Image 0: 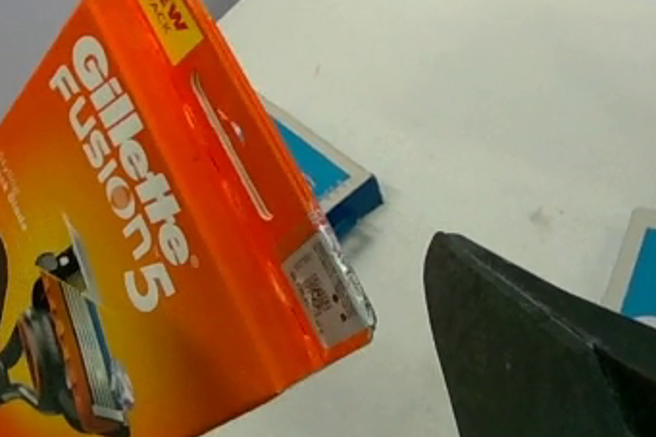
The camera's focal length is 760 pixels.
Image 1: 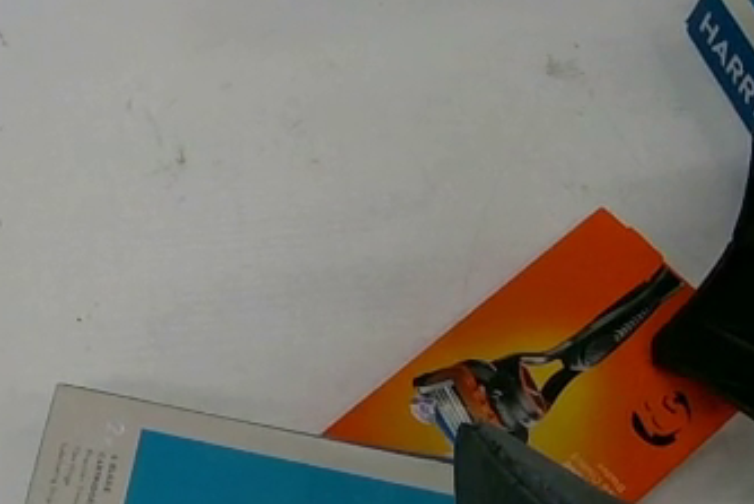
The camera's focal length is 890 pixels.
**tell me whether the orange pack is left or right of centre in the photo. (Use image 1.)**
Right

